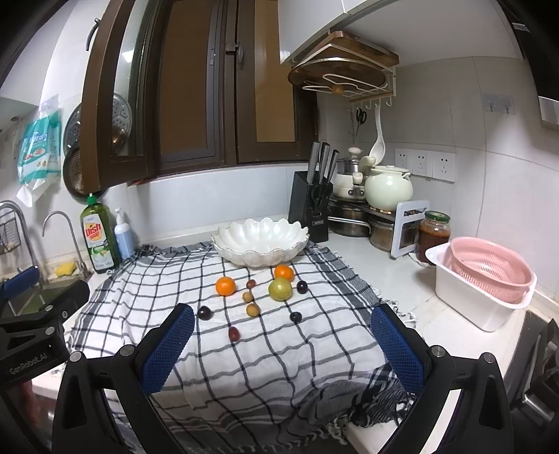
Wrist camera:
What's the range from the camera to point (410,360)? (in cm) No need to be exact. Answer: 7 centimetres or so.
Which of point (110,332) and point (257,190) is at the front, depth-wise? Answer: Point (110,332), I think.
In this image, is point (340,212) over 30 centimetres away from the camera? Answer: yep
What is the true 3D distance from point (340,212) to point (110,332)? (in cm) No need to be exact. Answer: 76 centimetres or so.
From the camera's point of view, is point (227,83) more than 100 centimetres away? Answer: nope
